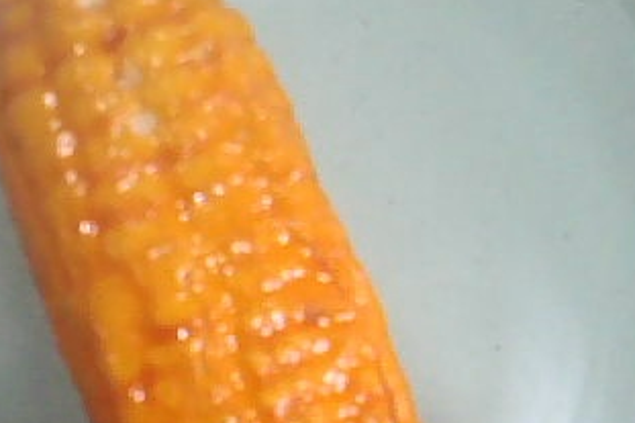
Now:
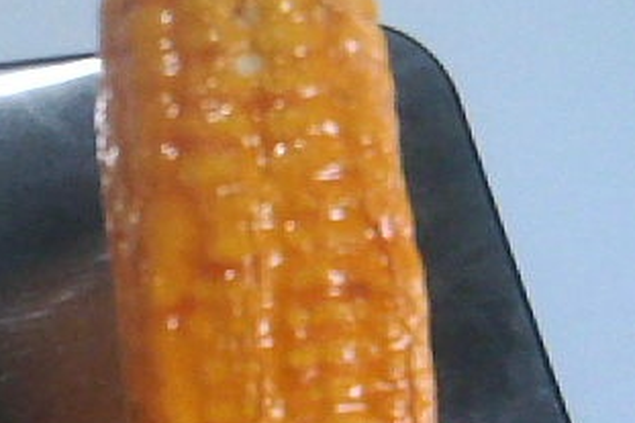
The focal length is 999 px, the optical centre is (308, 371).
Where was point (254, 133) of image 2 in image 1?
moved
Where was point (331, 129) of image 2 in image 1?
moved
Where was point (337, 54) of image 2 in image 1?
moved
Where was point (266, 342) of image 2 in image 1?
moved
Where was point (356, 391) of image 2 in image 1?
moved
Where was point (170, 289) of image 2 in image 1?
moved
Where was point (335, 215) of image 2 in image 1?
moved
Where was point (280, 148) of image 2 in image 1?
moved
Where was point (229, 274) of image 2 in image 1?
moved
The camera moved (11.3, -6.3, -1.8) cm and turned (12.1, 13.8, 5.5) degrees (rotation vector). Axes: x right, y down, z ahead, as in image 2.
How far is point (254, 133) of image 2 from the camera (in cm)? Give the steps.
Same point in image 1: it moved, so can't triangulate
Depth by eye ≈ 9.9 cm
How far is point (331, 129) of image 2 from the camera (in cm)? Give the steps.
Same point in image 1: it moved, so can't triangulate
Depth by eye ≈ 10.2 cm
